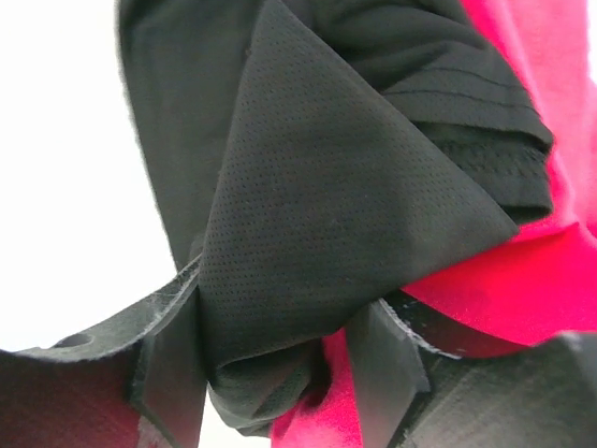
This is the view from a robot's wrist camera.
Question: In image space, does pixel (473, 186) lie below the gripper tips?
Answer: no

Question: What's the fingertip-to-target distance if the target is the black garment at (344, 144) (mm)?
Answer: about 59 mm

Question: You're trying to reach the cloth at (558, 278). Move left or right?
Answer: right

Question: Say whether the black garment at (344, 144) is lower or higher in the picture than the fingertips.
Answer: higher

